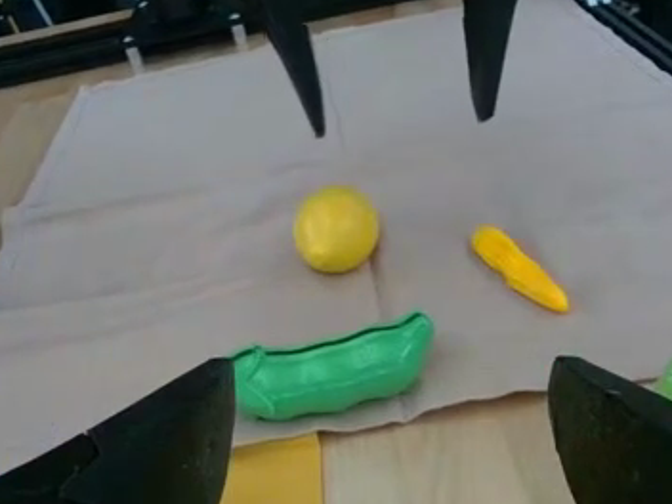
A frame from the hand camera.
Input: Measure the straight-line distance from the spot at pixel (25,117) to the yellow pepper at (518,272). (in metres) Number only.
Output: 0.478
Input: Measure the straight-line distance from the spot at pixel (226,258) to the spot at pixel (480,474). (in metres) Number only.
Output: 0.189
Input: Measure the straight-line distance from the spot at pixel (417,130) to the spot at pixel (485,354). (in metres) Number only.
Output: 0.203
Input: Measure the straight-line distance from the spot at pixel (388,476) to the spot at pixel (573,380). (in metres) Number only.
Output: 0.154
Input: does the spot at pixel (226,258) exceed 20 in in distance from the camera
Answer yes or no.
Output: no
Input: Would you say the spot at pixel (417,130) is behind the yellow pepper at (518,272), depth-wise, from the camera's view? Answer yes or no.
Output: yes
